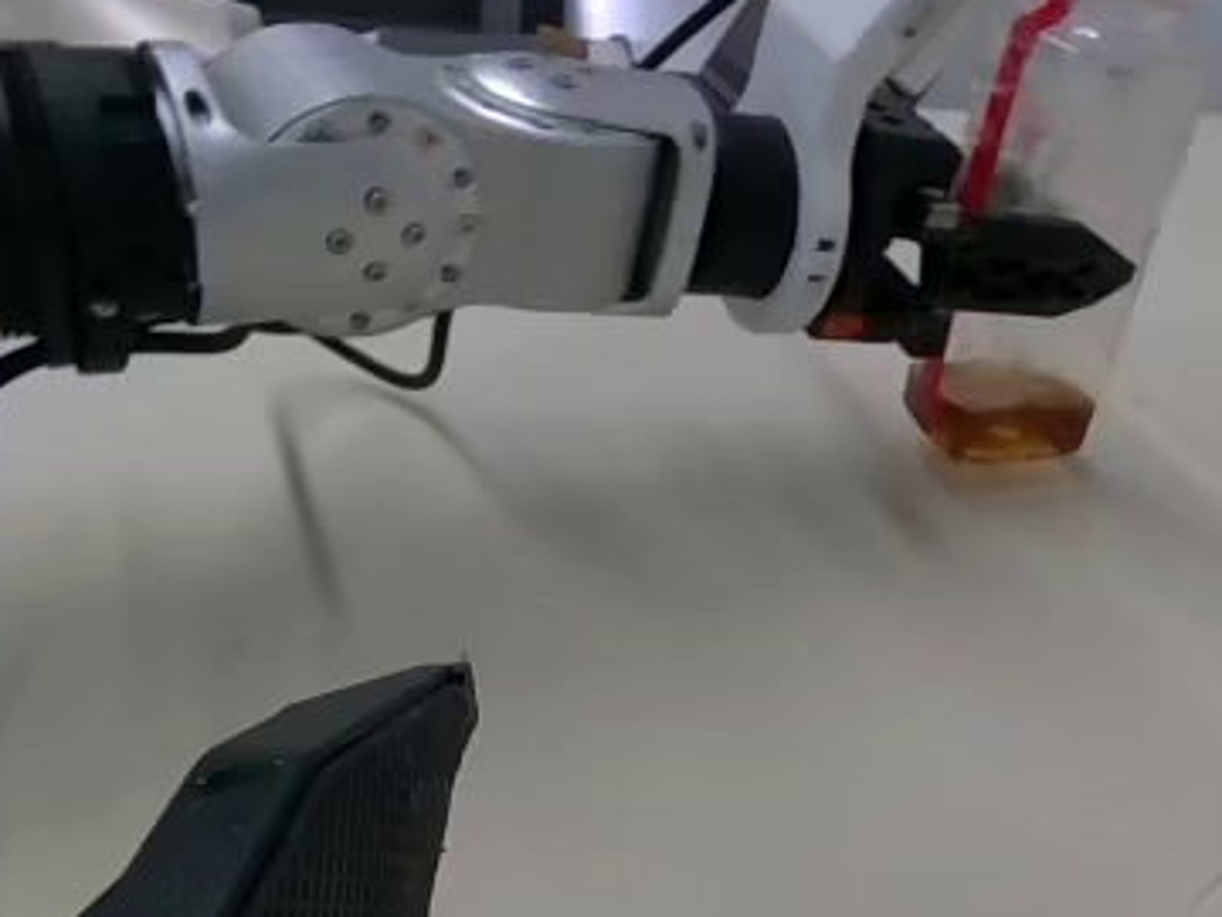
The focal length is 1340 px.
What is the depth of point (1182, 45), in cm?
36.5
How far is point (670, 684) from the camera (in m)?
0.336
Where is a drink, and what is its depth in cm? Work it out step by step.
Location: (986, 412)
Edge pixels: (911, 412), (1091, 412)
Span in the image = 1091 - 911 = 180 px
Actual span ≈ 6.1 cm
Distance = focal length * actual span / span in the image = 1340 * 6.1 / 180 = 45.4 cm
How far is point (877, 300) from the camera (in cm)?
38.9
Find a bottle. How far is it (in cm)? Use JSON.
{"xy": [1091, 106], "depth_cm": 36.2}
